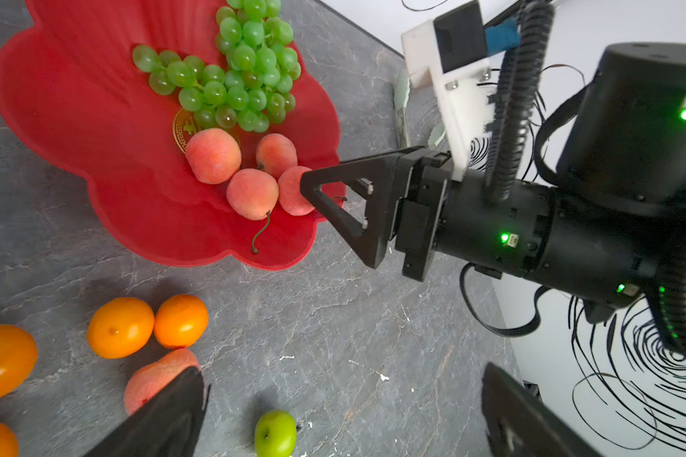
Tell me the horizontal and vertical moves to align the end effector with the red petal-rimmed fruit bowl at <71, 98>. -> 17.2 cm to the left / 6.0 cm up
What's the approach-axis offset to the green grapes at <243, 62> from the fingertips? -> roughly 21.3 cm
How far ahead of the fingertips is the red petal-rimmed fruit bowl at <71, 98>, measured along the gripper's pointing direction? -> roughly 13.6 cm
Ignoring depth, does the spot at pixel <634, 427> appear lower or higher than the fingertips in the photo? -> lower
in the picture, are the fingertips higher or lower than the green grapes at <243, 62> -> lower
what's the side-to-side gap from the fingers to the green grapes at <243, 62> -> 8.4 cm to the left
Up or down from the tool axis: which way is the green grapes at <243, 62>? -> up
